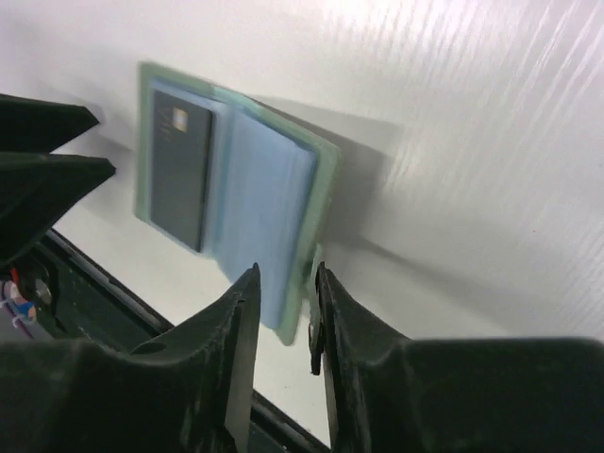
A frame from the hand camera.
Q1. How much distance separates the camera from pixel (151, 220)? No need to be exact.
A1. 25 cm

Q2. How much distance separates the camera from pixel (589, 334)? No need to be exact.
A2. 14 cm

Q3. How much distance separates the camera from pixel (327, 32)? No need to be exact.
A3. 16 cm

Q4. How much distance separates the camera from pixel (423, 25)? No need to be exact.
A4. 14 cm

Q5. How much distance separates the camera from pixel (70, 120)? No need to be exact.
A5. 24 cm

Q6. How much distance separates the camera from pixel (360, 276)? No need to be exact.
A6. 18 cm

